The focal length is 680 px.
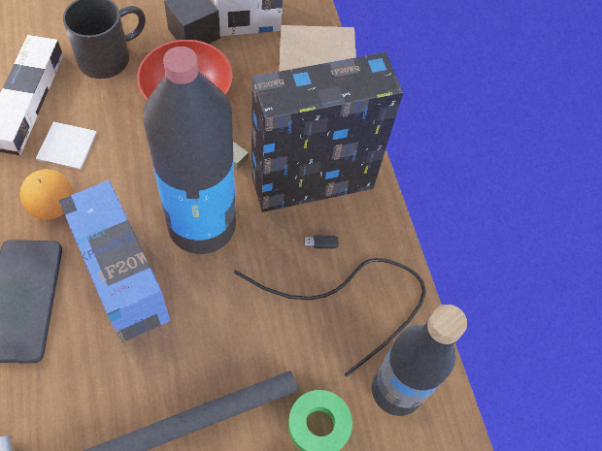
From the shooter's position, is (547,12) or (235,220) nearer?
(235,220)

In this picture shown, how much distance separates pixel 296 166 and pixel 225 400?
28.0 centimetres

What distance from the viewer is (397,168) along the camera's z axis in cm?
203.1

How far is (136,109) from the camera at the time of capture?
0.952 m

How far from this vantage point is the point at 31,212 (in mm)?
828

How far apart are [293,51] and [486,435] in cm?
55.0

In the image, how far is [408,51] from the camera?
88.42 inches

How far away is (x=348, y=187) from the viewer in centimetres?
89.3

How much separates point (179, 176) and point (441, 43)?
1.773 m

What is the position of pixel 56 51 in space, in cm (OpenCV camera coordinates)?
(-35.0, -24.9, 96.2)

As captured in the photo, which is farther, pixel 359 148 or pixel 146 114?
pixel 359 148

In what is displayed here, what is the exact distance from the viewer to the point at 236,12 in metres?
0.986

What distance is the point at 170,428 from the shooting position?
0.729 m

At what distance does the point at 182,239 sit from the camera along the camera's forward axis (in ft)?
2.714

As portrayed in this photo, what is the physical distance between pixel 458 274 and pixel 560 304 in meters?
0.276

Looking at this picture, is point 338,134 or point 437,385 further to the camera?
point 338,134

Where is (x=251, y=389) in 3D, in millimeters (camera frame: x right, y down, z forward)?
(-54, 182, 756)
